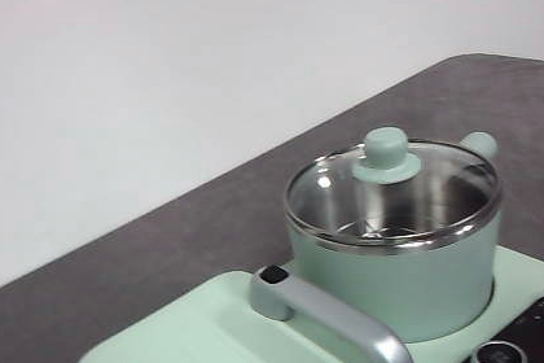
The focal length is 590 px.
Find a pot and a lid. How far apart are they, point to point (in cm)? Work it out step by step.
Pot: at (398, 246), depth ~ 38.8 cm
Lid: at (390, 195), depth ~ 44.0 cm
Difference across the image ~ 4.1 cm
Depth difference = 44.0 - 38.8 = 5.2 cm
Total distance = sqrt(difference across the image**2 + depth difference**2) = sqrt(4.1**2 + 5.2**2) = 6.6 cm
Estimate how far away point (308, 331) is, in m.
0.408
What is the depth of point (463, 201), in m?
0.435
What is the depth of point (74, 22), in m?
0.663
